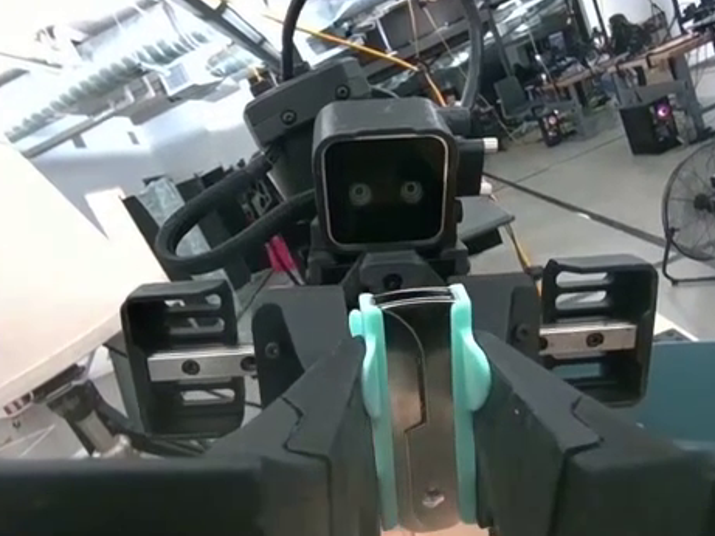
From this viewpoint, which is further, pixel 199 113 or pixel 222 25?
pixel 199 113

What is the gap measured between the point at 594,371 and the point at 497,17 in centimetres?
606.6

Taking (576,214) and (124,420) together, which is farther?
(576,214)

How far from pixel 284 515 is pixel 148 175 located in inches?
238.70

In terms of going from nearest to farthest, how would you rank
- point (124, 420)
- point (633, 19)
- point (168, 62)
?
point (124, 420) < point (168, 62) < point (633, 19)

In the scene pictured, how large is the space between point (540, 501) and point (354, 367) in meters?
0.034

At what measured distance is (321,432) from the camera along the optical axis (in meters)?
0.063

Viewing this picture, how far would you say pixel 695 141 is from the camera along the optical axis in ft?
13.544

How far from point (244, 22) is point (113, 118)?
99.74 inches

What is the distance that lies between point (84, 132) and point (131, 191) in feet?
2.353

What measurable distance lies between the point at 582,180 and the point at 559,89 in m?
1.533

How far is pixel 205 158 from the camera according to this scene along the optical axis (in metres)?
5.727

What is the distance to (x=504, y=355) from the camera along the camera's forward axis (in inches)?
3.58

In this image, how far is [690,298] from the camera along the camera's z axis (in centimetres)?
226.0

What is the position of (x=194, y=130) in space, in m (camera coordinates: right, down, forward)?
(-1.822, -1.537, 5.668)

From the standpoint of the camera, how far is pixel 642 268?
0.170 metres

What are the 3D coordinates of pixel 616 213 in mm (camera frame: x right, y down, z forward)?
(1842, -391, 3507)

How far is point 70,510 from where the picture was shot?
0.116 ft

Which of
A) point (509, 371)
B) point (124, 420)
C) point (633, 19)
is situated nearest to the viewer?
point (509, 371)

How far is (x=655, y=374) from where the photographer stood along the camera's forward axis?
0.506 meters

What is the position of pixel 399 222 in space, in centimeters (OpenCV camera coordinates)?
(1.6, -1.7, 18.7)

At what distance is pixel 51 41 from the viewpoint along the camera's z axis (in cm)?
405.6

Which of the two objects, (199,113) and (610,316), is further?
(199,113)
